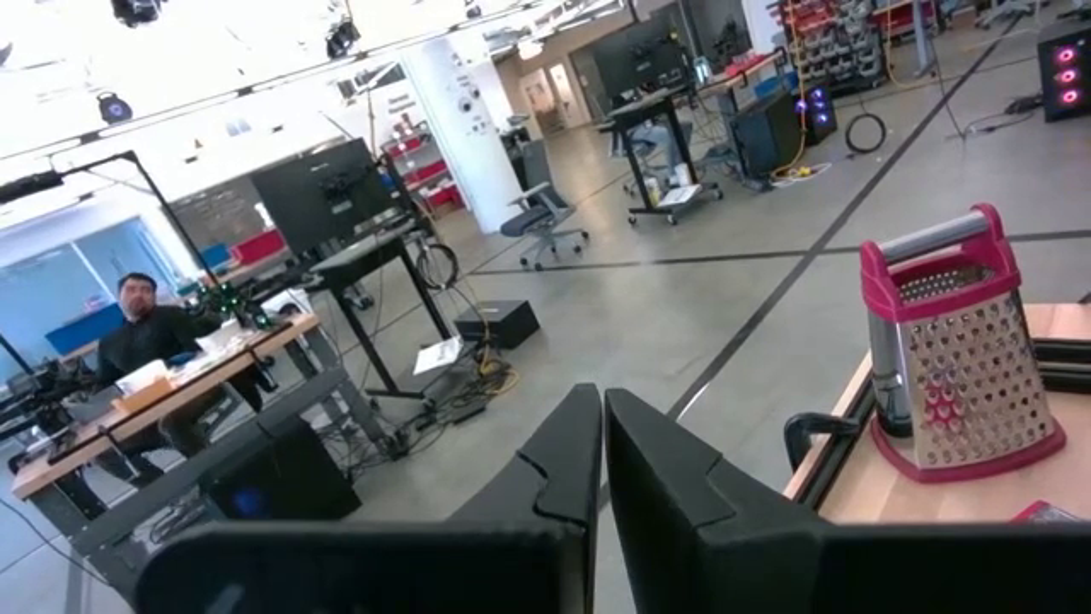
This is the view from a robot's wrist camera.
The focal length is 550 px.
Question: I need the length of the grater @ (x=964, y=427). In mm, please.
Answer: Approximately 243 millimetres.

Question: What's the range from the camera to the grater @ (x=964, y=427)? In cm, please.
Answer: Approximately 51.8 centimetres.

